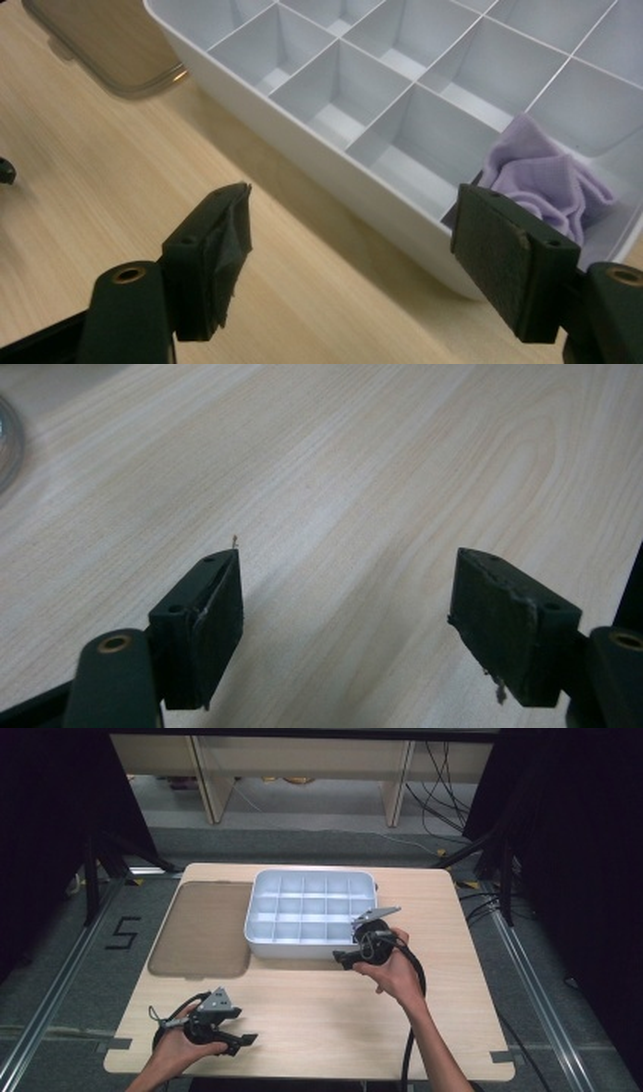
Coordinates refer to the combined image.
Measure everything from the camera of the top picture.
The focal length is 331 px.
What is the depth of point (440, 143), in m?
0.22
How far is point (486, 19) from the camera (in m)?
0.22
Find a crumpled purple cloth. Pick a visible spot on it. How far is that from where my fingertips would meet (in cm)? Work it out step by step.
Where the fingertips would meet: pixel (346, 201), depth ≈ 11.2 cm
Crumpled purple cloth: pixel (546, 185), depth ≈ 16.4 cm
Ahead = object depth - fingertip depth = 16.4 - 11.2 = 5.2 cm
Right of the fingertips ≈ 10.5 cm
Down from the fingertips ≈ -0.5 cm
Distance = √(ahead² + right² + down²) = √(5.2² + 10.5² + (-0.5)²) = 11.7 cm
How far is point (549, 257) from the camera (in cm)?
6.4
